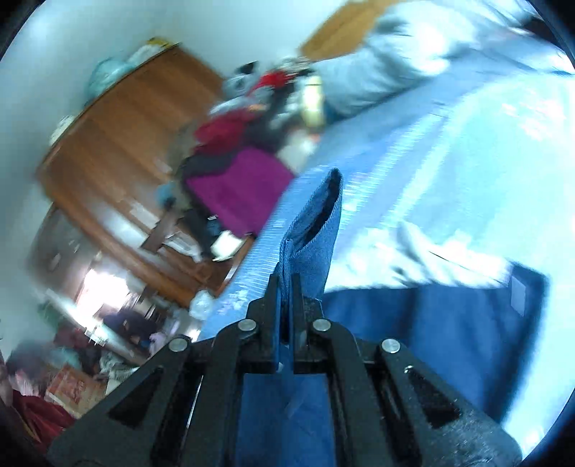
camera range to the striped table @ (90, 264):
striped table not found
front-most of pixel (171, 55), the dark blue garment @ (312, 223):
the dark blue garment @ (312, 223)
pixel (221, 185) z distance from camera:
110 cm
